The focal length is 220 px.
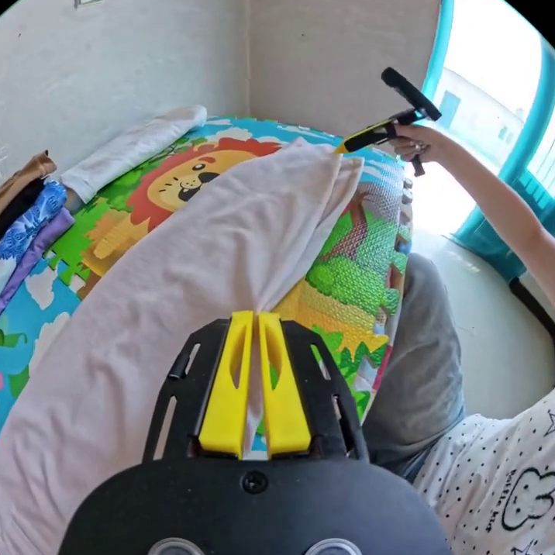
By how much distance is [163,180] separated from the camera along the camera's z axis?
1.470 feet

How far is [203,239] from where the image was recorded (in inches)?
12.45

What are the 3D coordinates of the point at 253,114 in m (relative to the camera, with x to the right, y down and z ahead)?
(-0.150, -1.254, 1.430)

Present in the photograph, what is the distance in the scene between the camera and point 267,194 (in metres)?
0.384

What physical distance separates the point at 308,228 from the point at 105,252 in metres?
0.362

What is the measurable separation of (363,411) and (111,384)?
30.6cm

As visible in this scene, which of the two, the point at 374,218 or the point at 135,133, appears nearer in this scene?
the point at 374,218

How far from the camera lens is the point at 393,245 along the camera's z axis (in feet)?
1.196

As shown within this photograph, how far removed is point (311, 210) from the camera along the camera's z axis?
37.1cm

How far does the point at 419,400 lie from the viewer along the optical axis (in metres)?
0.338

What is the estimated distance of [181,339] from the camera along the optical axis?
236mm

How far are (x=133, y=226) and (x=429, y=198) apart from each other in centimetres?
207.1

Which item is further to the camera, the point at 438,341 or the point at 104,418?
the point at 438,341

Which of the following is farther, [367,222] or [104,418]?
[367,222]

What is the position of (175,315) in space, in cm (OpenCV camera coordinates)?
(-12.8, 4.5, 25.3)

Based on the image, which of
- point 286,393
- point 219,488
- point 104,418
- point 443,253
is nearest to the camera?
point 219,488

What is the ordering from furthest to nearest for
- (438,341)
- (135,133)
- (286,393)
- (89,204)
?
(135,133)
(89,204)
(438,341)
(286,393)

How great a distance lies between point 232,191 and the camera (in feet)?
1.222

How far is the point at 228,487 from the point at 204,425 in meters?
0.025

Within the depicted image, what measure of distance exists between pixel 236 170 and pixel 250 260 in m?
0.226

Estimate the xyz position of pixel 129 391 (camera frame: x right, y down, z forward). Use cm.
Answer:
(-17.1, 12.8, 19.2)

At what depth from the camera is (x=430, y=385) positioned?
0.332 metres

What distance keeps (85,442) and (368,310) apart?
41.2cm
